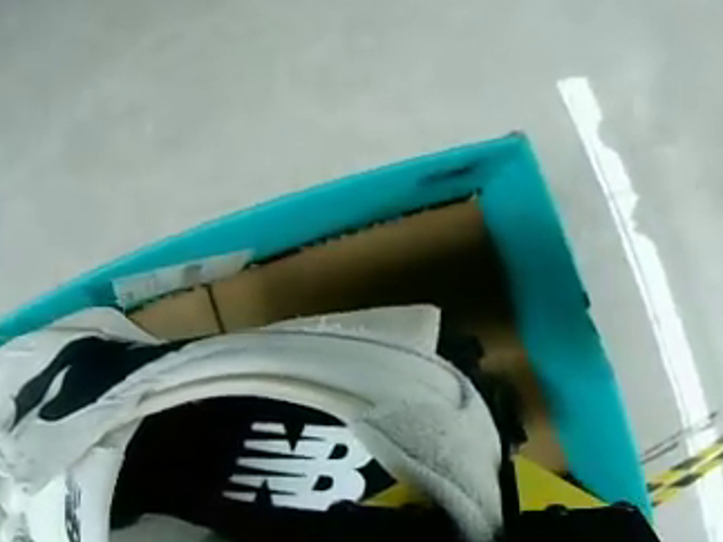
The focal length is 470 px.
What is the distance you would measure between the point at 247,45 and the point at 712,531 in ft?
6.982

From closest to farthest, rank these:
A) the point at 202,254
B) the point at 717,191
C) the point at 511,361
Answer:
1. the point at 202,254
2. the point at 511,361
3. the point at 717,191

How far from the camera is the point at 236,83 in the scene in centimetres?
129.0

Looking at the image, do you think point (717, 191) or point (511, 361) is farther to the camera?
point (717, 191)

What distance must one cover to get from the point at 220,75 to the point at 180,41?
228mm

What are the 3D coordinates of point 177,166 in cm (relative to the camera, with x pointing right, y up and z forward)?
(-53.9, 29.2, 127.1)

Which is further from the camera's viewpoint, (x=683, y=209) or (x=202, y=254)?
(x=683, y=209)

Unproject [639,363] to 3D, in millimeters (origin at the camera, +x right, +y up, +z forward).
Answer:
(762, -261, 1138)

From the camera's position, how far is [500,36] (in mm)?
1269

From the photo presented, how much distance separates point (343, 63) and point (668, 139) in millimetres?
1015

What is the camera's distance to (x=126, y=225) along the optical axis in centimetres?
126.1

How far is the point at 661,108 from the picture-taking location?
4.001 ft

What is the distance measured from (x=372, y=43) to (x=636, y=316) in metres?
1.099

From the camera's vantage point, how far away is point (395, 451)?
0.091 metres

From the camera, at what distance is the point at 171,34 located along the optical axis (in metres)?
1.328

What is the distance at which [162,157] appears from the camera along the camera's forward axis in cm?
127.8

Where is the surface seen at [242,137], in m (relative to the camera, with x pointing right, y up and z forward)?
(-0.345, 0.365, 1.269)

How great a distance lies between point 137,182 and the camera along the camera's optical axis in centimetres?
127.4

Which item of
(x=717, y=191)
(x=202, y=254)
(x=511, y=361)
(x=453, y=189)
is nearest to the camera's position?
(x=202, y=254)

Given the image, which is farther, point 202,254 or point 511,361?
point 511,361

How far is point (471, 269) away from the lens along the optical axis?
0.408 meters

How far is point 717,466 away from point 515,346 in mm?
1279
